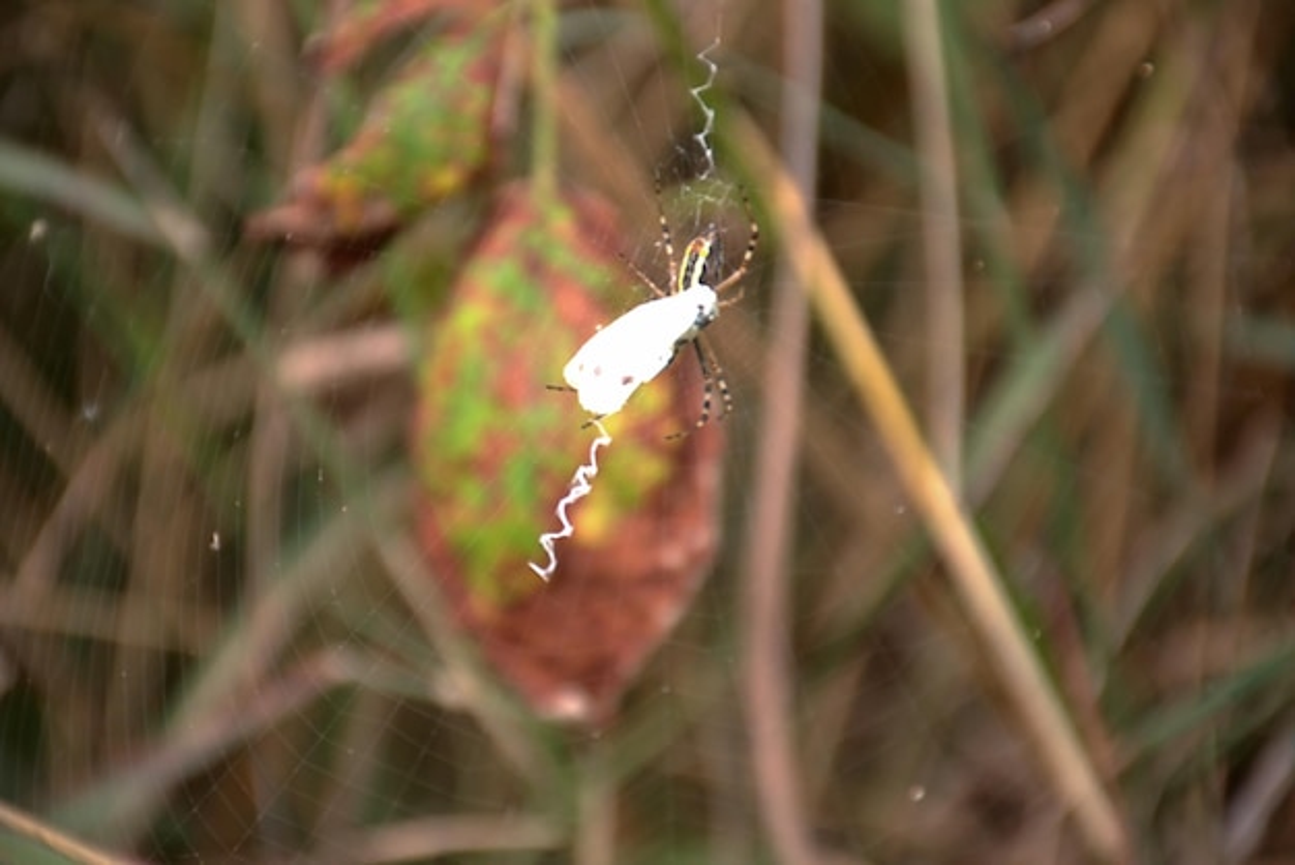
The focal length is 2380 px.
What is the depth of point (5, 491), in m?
0.455
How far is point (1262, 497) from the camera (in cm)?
44.2
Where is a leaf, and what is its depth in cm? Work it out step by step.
Pixel: (538, 456)
Edge pixels: (514, 191), (596, 717)
Apparent span = sqrt((596 - 514)^2 + (717 - 191)^2) = 532 px
Real span: about 6.6 cm
Depth = focal length * real span / apparent span = 2380 * 6.6 / 532 = 29.5 cm
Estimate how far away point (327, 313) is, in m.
0.422
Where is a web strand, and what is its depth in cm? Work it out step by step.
Pixel: (571, 499)
Edge pixels: (538, 576), (605, 427)
Apparent span = sqrt((605 - 538)^2 + (576 - 427)^2) = 163 px
Real span: about 2.1 cm
Depth = focal length * real span / apparent span = 2380 * 2.1 / 163 = 30.7 cm
